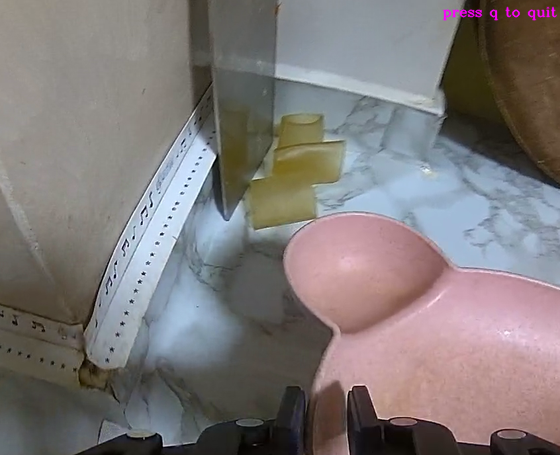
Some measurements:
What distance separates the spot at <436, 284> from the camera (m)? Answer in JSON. {"result_m": 0.200}
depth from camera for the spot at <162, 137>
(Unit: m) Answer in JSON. {"result_m": 0.250}
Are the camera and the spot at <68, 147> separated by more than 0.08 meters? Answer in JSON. {"result": true}
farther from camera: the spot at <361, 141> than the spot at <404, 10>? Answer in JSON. {"result": true}
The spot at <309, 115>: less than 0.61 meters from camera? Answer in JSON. {"result": true}
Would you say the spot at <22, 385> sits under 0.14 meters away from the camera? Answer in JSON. {"result": false}
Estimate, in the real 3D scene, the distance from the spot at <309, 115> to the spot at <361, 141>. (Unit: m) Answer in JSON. {"result_m": 0.051}
